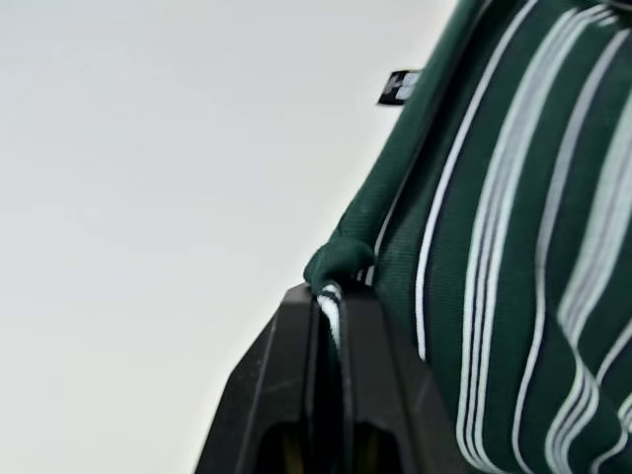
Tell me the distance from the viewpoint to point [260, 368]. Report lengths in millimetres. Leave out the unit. 62
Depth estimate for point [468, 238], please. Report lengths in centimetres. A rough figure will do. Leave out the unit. 10
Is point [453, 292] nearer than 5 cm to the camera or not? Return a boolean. False
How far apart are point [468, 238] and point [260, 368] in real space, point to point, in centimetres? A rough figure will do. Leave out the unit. 8
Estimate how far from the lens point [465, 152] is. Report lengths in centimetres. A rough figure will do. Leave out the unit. 11
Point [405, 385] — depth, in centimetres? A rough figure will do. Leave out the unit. 6
